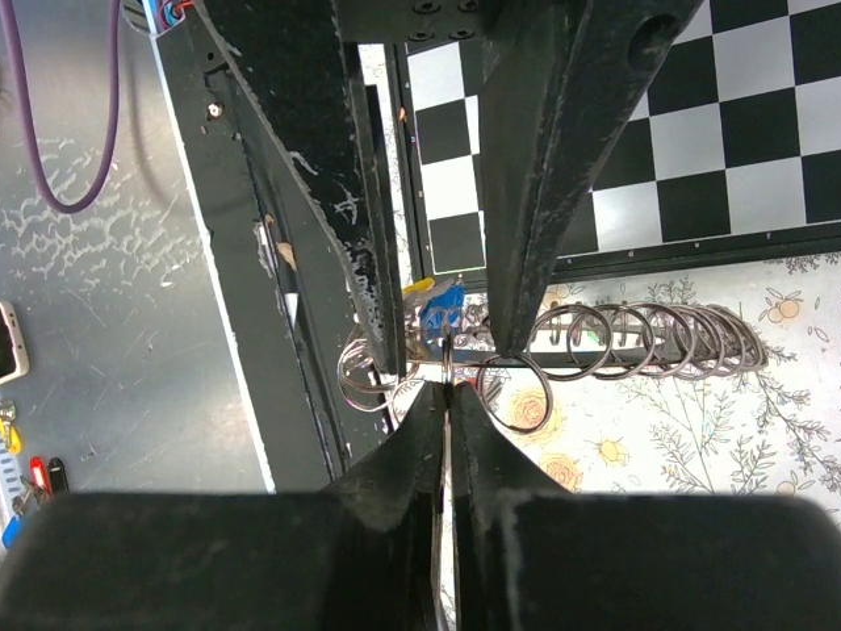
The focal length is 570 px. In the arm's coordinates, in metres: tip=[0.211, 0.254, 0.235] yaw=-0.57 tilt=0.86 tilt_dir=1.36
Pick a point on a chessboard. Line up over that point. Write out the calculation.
Chessboard: at (808, 143)
Going straight down, the gripper lands at: (590, 320)
Gap right in the picture ~ 0.113 m
Gap up in the picture ~ 0.095 m
Picture right, in the arm's axes = (cos(yaw), sin(yaw)) = (cos(-0.57), sin(-0.57)) = (0.842, -0.540)
Picture up, in the arm's axes = (-sin(yaw), cos(yaw)) = (0.540, 0.842)
Move = gap right * picture right + gap up * picture up = 0.113 * (0.842, -0.540) + 0.095 * (0.540, 0.842) = (0.146, 0.019) m
Goal = tip + move = (0.211, 0.254) + (0.146, 0.019) = (0.357, 0.273) m
Length of the move = sqrt(0.146**2 + 0.019**2) = 0.147 m
Lined up already (within 0.02 m)? 0.147 >= 0.02, so no
